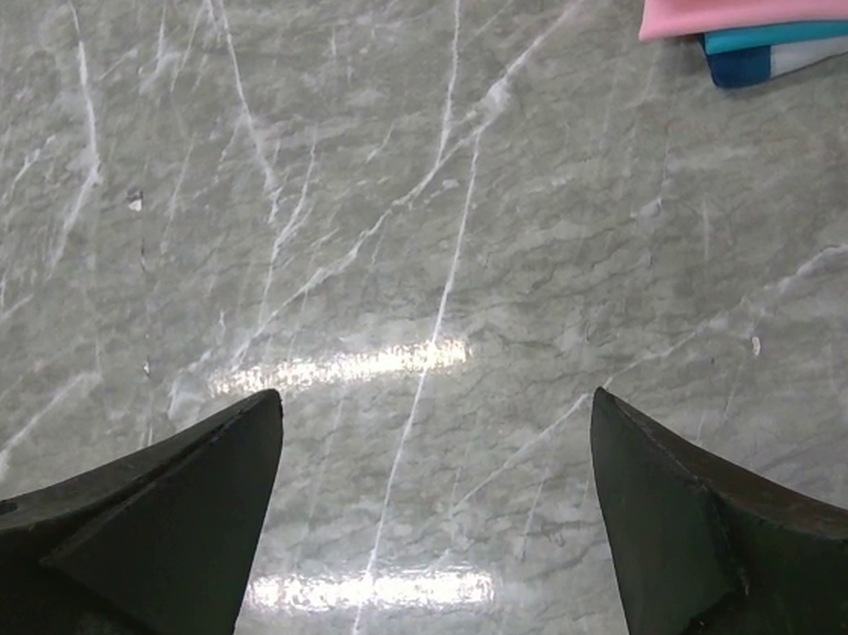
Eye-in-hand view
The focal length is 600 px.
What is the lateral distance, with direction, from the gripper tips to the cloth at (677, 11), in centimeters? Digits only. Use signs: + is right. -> +10.2
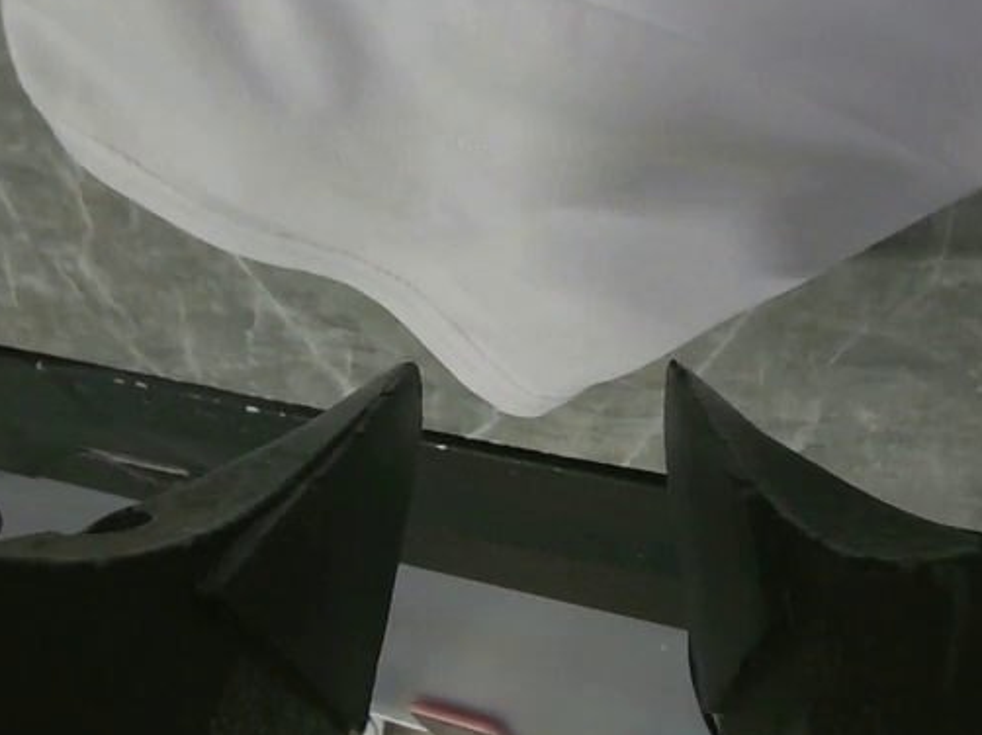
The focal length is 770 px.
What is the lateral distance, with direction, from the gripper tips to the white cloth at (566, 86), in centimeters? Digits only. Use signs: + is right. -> +0.5
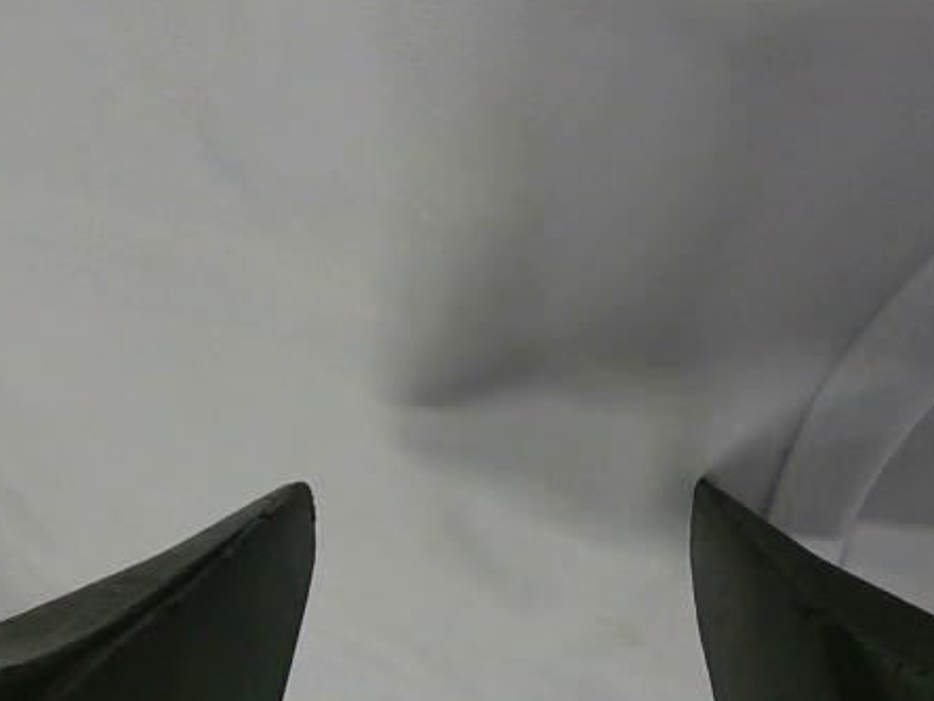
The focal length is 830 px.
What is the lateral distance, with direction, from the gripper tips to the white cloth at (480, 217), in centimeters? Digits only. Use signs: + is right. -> -0.2
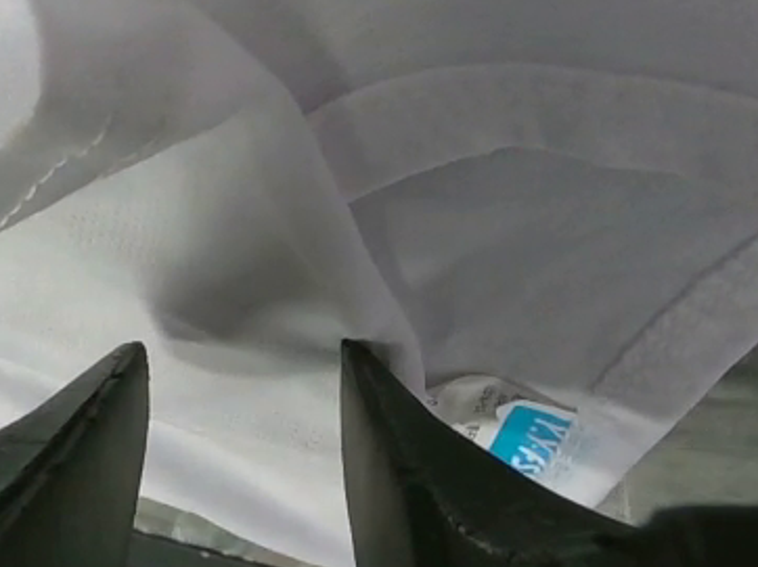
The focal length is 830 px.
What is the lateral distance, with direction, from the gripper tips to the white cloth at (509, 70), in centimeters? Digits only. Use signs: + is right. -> +3.2
